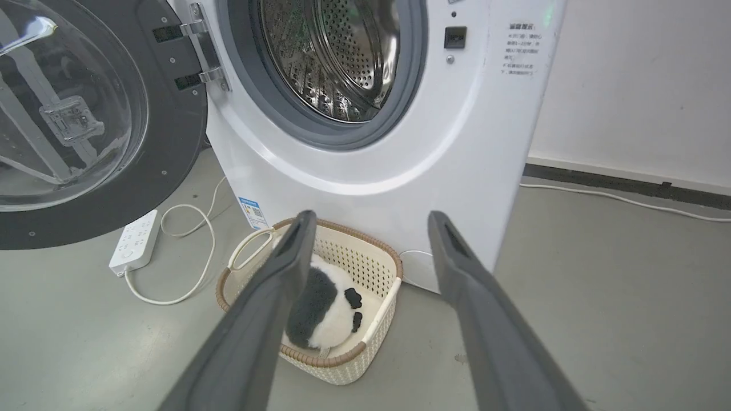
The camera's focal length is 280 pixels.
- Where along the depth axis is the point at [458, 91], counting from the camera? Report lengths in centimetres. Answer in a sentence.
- The point at [458, 91] sits about 33.0 centimetres away.
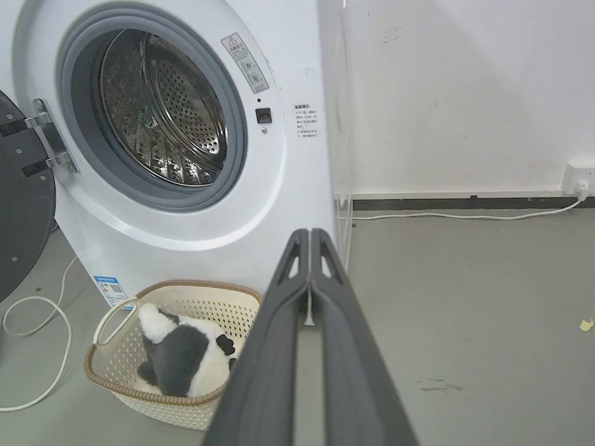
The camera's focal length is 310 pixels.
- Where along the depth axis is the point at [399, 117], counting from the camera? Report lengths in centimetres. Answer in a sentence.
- The point at [399, 117] sits about 89.2 centimetres away.
